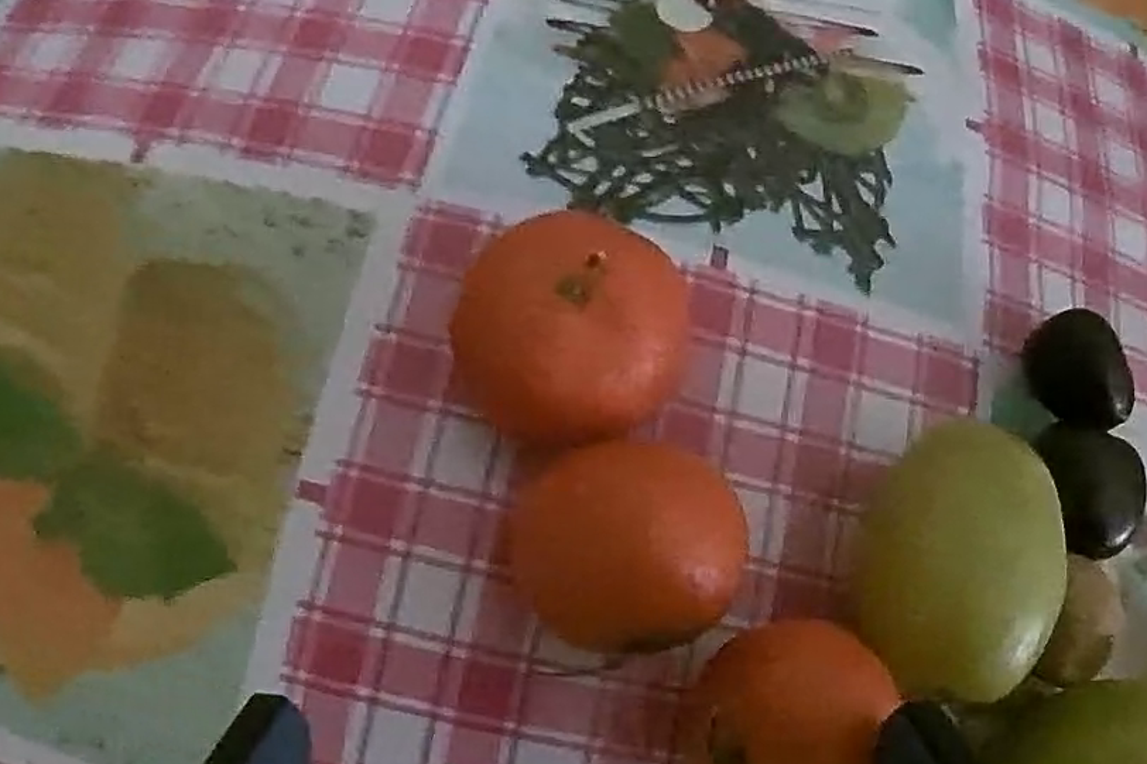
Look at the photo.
Does moving the green mango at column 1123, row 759 a short way to the right in the image take it farther from the round orange fruit at column 629, row 542?
A. no
B. yes
Answer: B
Suppose a bug flipped the camera feed horizontally. Would the round orange fruit at column 629, row 542 then show up to the left or right of the green mango?
A. right
B. left
Answer: A
Treating the image as a 2D array with row 0 at the bottom, is the round orange fruit at column 629, row 542 in a higher-numbered row than the green mango?
A. no
B. yes
Answer: B
